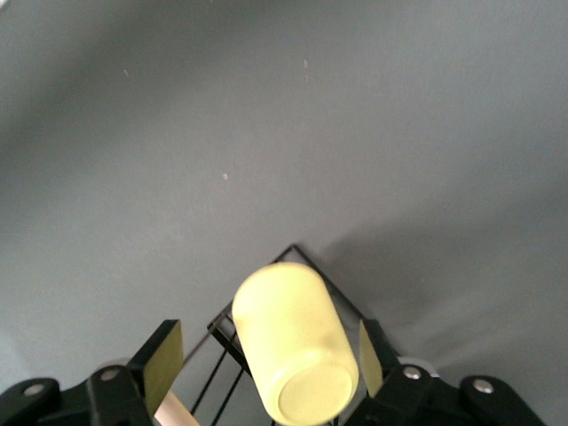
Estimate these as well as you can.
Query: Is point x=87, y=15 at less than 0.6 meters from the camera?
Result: yes
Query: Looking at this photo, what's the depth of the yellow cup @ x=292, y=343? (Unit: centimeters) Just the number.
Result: 17.2
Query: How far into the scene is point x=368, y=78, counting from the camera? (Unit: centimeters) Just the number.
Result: 30.3
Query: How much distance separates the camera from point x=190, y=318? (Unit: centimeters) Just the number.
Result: 37.0
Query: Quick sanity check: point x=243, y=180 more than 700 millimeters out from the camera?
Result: no
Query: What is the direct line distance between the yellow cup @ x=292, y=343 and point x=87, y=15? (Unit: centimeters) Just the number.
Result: 38.4
